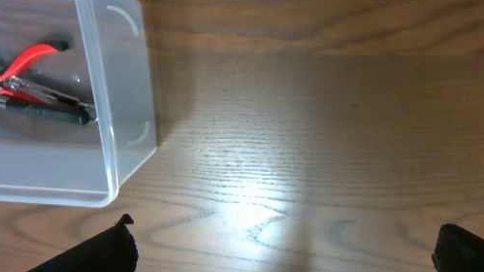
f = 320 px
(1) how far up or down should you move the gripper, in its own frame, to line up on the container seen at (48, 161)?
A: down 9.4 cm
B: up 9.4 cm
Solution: A
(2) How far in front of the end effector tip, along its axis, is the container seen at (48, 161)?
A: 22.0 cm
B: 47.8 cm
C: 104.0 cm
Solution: A
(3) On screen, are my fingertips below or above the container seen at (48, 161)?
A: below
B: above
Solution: A
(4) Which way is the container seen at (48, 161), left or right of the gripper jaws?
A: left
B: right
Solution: A
